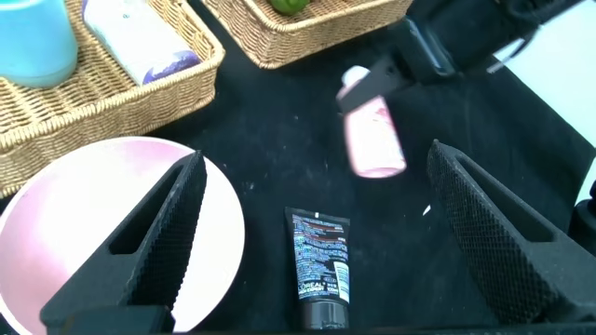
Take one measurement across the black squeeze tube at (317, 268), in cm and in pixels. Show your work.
Real size ≈ 5.0 cm
Opposite edges: (296, 268), (347, 268)
Apparent size = 347 − 296 = 51 px
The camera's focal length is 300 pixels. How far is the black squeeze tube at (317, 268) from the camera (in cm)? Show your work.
Distance from the camera = focal length × real size ÷ apparent size = 300 × 5.0 ÷ 51 = 29.4 cm
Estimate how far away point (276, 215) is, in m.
0.314
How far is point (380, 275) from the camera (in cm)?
32.0
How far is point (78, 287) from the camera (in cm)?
6.4
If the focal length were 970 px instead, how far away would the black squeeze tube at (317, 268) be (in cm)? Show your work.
Distance from the camera = focal length × real size ÷ apparent size = 970 × 5.0 ÷ 51 = 95.1 cm
